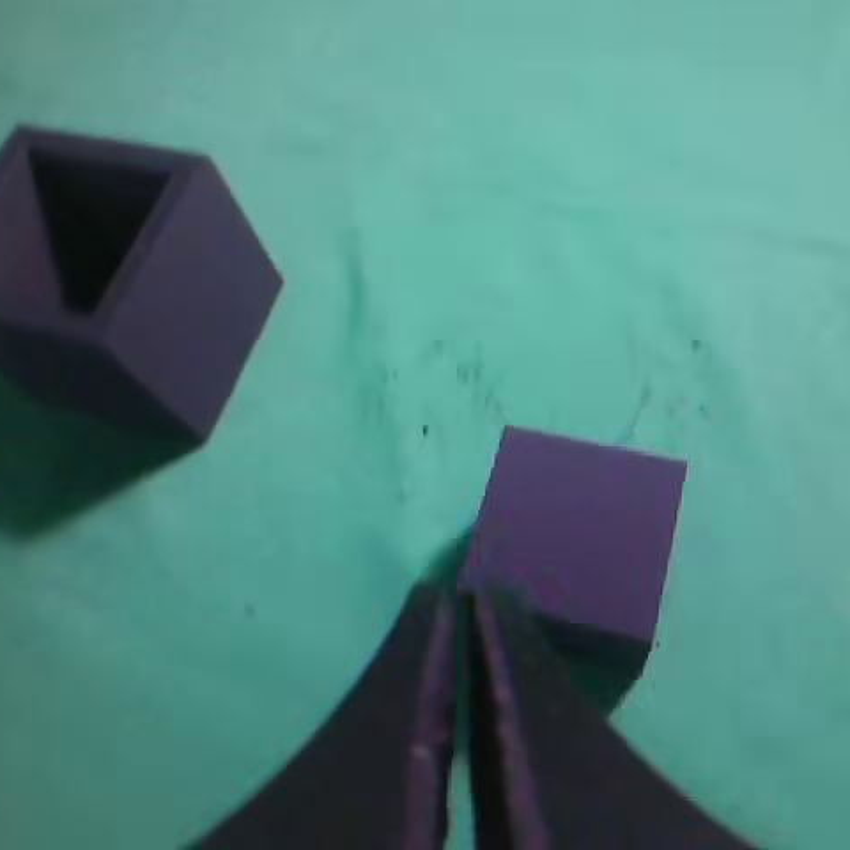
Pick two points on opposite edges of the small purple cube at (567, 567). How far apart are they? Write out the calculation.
True size: about 5.2 cm
Edges: (472, 546), (660, 588)
Size in pixels = sqrt((660 - 472)^2 + (588 - 546)^2) = 193 px
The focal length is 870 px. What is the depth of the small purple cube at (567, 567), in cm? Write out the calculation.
Distance = focal length * true size / size in pixels = 870 * 5.2 / 193 = 23.4 cm
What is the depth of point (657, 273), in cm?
34.3
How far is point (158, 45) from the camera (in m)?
0.451
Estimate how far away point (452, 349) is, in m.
0.339
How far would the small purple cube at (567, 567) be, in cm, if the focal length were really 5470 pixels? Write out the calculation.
Distance = focal length * true size / size in pixels = 5470 * 5.2 / 193 = 147.4 cm
